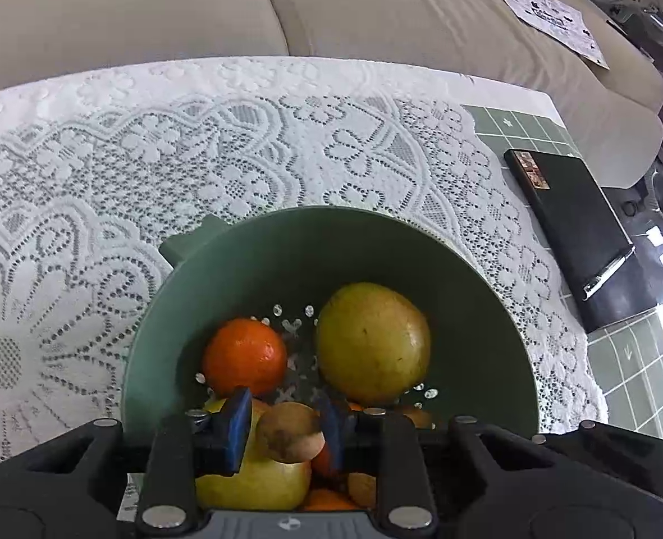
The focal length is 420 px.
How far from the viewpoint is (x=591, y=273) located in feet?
1.151

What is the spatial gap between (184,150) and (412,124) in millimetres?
223

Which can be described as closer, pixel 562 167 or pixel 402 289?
pixel 402 289

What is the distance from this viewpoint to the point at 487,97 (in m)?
0.480

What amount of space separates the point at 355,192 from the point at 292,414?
220 mm

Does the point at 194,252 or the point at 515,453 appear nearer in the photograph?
the point at 515,453

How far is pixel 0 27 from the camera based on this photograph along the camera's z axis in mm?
345

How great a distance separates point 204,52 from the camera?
40.5cm

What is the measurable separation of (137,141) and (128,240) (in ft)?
0.322

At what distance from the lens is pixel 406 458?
3.19 inches

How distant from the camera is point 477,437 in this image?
0.089 m

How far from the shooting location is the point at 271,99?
367mm

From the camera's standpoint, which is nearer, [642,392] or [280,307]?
[280,307]

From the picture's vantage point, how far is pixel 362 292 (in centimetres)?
22.5

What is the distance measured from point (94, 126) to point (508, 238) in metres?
0.378

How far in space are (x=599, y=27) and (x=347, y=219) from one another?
108.7 cm

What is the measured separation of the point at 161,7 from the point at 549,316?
0.553 metres

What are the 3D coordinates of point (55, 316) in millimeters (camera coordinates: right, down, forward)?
(-174, 28, 223)

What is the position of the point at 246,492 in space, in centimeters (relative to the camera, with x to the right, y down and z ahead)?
(-3.5, 9.5, 15.9)

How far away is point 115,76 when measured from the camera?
339 mm

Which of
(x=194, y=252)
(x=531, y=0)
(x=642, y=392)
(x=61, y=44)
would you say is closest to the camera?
(x=194, y=252)

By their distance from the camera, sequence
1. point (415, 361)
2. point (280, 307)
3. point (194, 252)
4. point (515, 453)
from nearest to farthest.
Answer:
point (515, 453) → point (194, 252) → point (415, 361) → point (280, 307)

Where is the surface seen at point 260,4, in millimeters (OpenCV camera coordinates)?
(-87, -370, 492)
